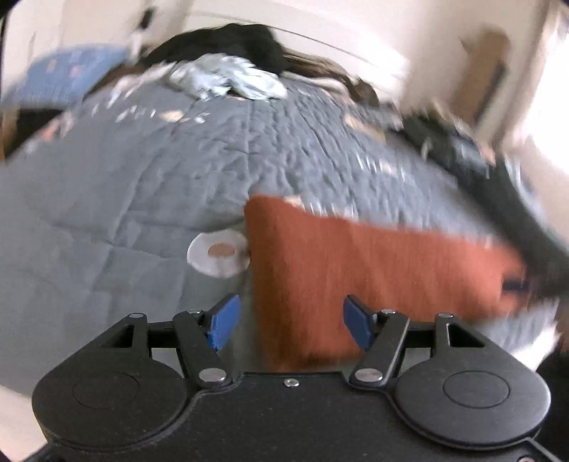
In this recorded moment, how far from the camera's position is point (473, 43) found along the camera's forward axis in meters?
1.505

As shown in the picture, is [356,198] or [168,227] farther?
[356,198]

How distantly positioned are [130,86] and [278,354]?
81.1cm

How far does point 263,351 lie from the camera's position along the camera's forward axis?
0.667 ft

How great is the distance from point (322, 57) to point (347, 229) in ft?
4.983

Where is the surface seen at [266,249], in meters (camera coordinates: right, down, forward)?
(-0.024, 0.014, 0.258)

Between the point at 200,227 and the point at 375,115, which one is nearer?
the point at 200,227

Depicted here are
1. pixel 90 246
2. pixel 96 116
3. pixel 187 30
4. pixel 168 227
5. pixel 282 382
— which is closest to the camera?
pixel 282 382

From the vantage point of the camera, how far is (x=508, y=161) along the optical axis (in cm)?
69.4

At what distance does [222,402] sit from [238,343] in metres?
0.159

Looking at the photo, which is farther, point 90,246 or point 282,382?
point 90,246

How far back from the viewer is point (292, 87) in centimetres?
112.0

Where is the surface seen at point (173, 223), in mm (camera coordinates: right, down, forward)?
(-130, -13, 275)

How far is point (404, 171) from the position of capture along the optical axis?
0.719 m

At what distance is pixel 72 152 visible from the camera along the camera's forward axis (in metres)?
0.296

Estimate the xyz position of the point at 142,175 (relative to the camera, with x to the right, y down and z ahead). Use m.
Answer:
(-0.202, -0.081, 0.316)

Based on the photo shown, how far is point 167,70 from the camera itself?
3.019 ft

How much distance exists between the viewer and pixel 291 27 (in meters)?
1.381

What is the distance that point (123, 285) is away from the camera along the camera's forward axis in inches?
7.81

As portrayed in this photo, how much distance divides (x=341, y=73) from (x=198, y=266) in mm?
1718

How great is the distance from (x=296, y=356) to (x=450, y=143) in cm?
99.9

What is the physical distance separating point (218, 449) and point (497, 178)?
993 mm

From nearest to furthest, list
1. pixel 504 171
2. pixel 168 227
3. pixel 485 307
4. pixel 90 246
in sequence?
1. pixel 90 246
2. pixel 168 227
3. pixel 485 307
4. pixel 504 171
